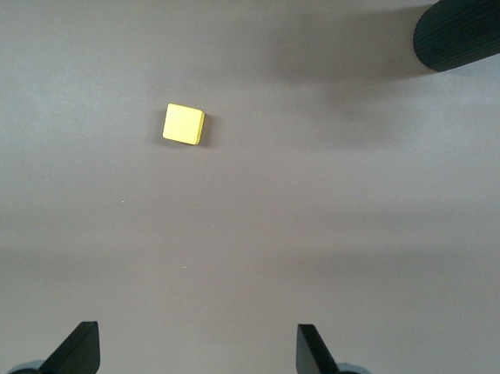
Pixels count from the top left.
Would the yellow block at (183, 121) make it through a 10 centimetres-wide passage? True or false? True
